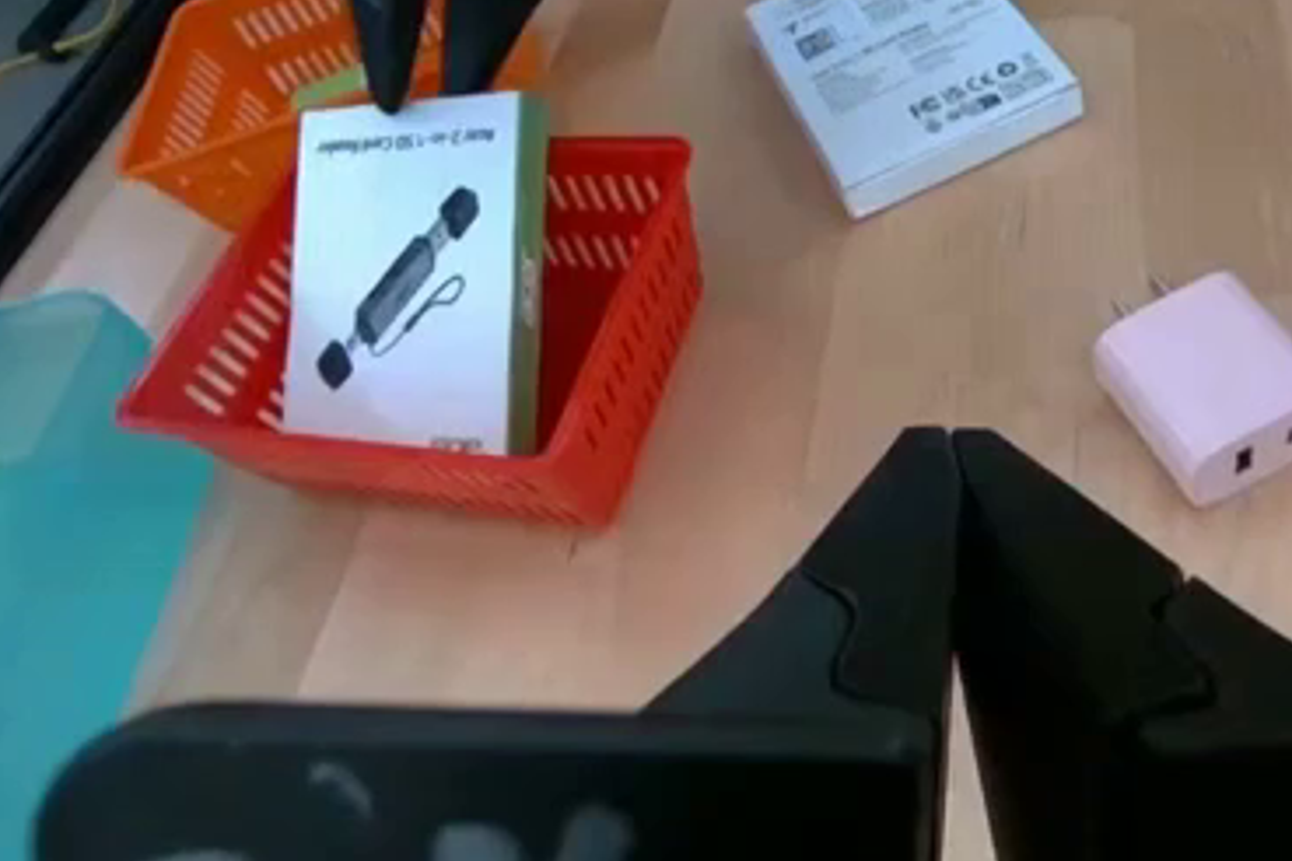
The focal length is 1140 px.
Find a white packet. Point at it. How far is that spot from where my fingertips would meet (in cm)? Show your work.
Where the fingertips would meet: pixel (917, 483), depth ≈ 11.0 cm
White packet: pixel (411, 274), depth ≈ 32.2 cm
Ahead = object depth - fingertip depth = 32.2 - 11.0 = 21.2 cm
Right of the fingertips ≈ -12.4 cm
Down from the fingertips ≈ -2.2 cm
Straight-line distance = √(ahead² + right² + down²) = √(21.2² + (-12.4)² + (-2.2)²) = 24.7 cm
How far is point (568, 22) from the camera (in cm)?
50.0
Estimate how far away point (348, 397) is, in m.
0.320
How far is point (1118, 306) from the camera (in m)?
0.328
